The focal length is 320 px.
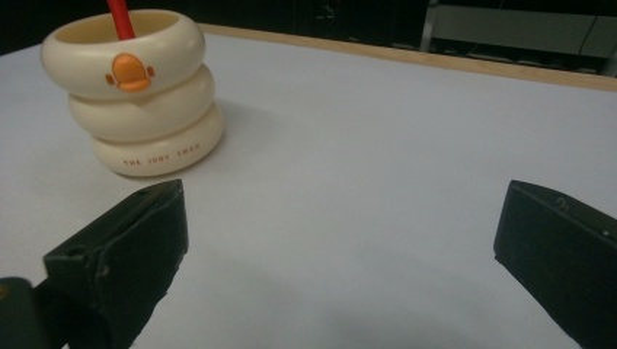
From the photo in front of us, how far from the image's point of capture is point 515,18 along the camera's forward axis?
136.0cm

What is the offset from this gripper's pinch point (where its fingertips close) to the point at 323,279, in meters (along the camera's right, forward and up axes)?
(0.000, 0.059, -0.051)

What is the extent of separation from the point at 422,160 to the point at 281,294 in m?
0.149

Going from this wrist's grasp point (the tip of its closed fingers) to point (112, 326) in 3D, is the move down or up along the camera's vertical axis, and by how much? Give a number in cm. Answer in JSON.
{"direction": "down", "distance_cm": 2.2}

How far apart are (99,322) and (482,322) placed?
0.160 metres

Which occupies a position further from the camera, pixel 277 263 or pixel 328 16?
pixel 328 16

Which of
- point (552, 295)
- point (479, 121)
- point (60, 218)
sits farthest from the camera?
point (479, 121)

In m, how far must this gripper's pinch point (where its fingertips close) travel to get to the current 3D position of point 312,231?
0.089

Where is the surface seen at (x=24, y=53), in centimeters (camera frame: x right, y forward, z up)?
(-43.7, 48.4, 18.7)

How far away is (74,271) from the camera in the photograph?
5.4 cm

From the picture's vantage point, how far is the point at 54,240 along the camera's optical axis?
0.651 ft

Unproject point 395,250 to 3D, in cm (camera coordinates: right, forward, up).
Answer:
(5.1, 18.3, -4.5)

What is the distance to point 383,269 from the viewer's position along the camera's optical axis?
0.573 feet

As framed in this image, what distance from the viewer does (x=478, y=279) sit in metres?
0.167

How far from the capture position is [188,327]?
0.155 m

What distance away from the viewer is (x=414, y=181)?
22.7 cm

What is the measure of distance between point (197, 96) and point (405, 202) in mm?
160

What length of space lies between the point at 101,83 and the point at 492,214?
252 millimetres

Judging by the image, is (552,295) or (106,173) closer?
(552,295)

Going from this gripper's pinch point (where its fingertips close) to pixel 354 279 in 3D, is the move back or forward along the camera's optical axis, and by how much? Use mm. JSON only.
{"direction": "forward", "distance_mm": 58}

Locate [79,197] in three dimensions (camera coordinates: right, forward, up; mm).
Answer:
(-167, 229, -17)

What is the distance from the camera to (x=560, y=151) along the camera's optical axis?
0.246m

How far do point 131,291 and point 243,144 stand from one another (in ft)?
0.698

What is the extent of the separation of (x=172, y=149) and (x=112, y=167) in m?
0.050

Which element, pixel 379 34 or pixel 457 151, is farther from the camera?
pixel 379 34

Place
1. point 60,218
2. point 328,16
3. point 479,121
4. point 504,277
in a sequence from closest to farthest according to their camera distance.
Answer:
point 504,277 → point 60,218 → point 479,121 → point 328,16

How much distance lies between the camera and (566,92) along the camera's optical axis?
1.039ft
